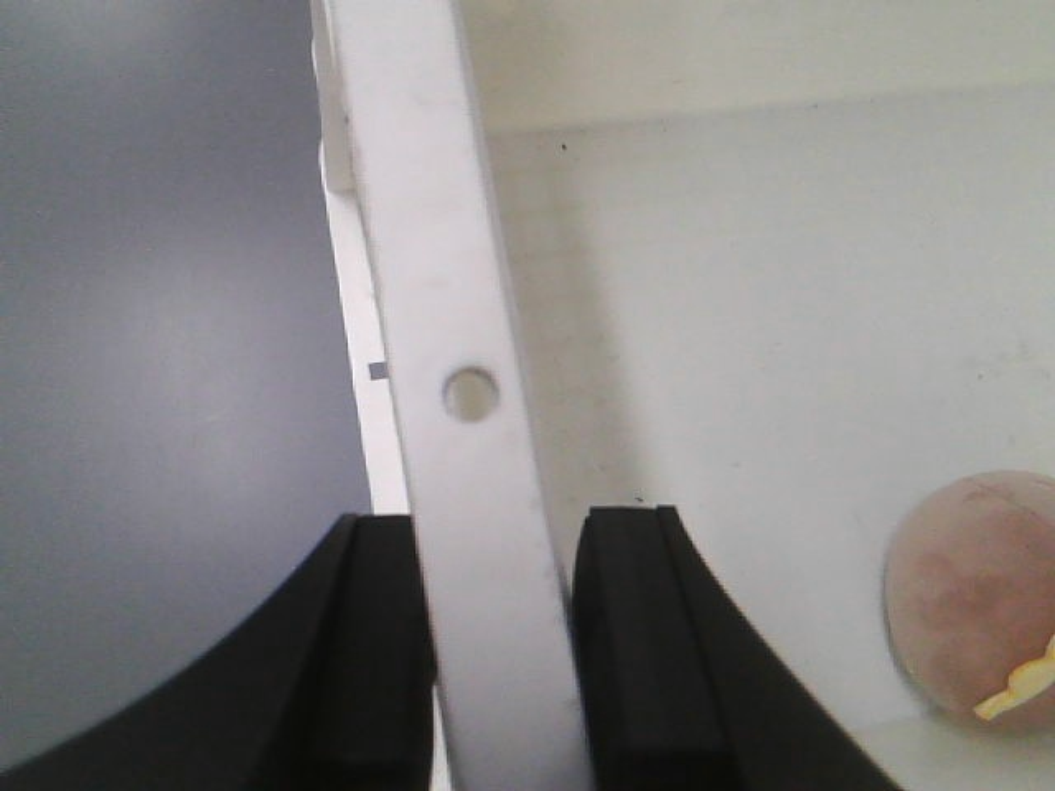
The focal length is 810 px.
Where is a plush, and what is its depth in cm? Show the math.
Pixel: (971, 595)
Edge pixels: (968, 477), (968, 727)
Size in pixels = 727 - 477 = 250 px
Physical size ≈ 8.4 cm
Depth = focal length · physical size / size in pixels = 810 · 8.4 / 250 = 27.2 cm
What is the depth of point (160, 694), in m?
0.07
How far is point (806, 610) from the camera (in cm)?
30.0
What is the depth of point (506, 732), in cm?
8.4
